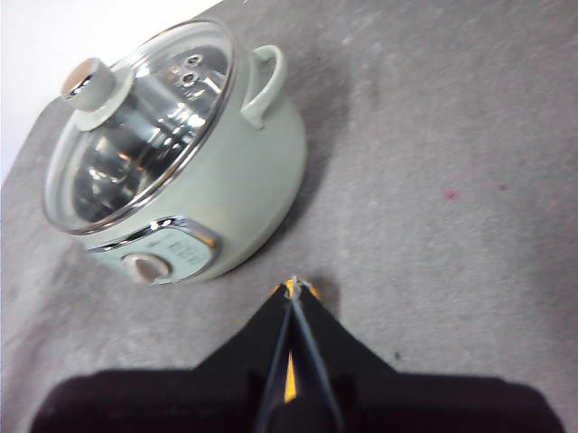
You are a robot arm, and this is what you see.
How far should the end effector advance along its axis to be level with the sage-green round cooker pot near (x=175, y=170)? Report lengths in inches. about 7.6in
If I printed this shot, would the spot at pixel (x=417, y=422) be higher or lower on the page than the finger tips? lower
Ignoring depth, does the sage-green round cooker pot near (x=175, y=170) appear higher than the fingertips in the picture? yes
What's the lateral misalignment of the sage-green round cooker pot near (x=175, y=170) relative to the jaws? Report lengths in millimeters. left: 91mm
